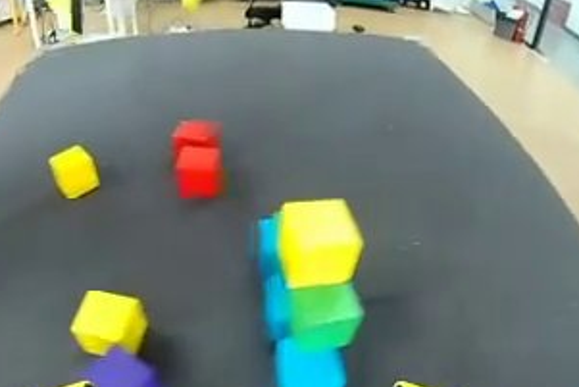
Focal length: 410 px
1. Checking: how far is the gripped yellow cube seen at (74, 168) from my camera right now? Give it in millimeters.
roughly 316 mm
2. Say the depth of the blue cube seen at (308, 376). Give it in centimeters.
roughly 20 cm
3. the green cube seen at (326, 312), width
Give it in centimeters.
roughly 3 cm
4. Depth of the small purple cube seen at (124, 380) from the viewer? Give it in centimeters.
roughly 19 cm
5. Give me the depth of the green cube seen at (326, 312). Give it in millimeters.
roughly 193 mm
